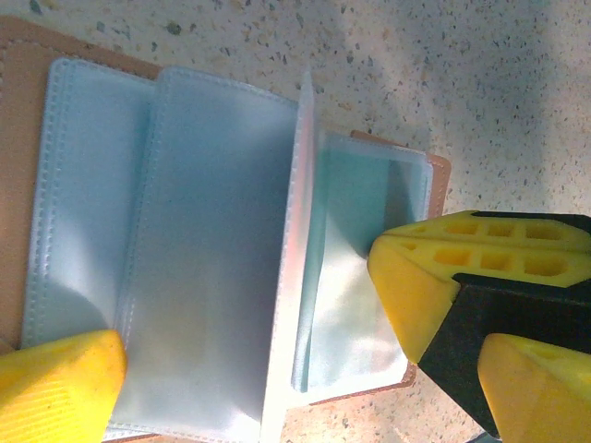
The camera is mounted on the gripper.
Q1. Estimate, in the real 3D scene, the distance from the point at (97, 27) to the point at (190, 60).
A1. 23 mm.

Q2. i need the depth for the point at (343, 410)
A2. 150 mm.

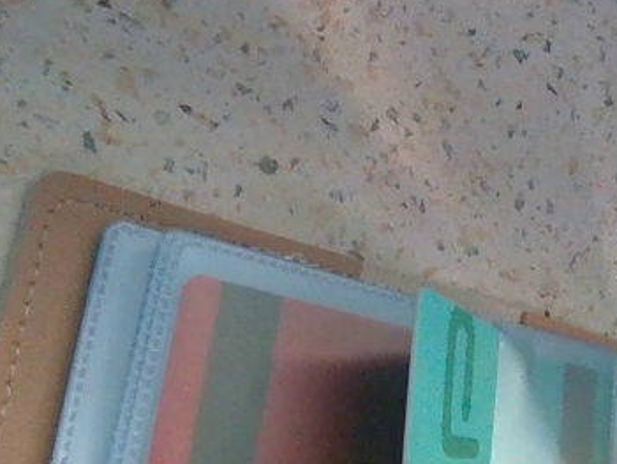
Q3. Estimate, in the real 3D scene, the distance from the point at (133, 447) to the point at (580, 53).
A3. 140 mm.

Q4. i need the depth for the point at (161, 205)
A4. 120 mm.

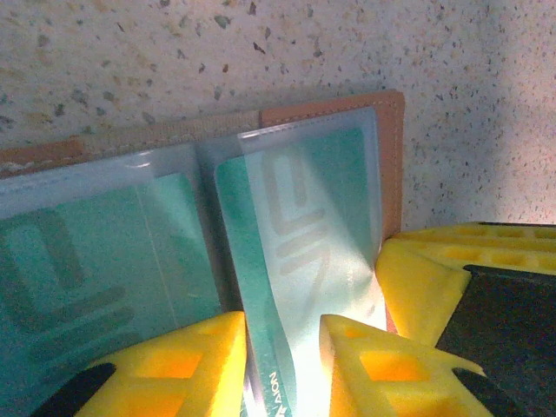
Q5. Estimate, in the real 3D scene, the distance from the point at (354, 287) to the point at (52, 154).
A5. 100 mm.

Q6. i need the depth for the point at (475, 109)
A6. 155 mm.

